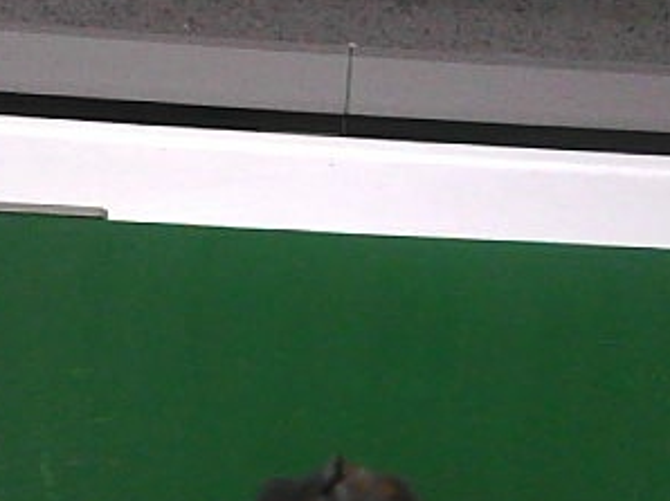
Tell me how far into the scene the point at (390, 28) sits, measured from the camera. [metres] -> Around 0.557m.
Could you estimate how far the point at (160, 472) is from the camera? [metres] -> Around 0.337m.
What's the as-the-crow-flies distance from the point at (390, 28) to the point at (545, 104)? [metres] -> Around 0.097m.
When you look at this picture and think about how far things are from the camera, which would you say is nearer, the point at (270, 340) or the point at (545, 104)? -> The point at (270, 340).
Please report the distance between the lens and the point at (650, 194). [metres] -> Around 0.576m.
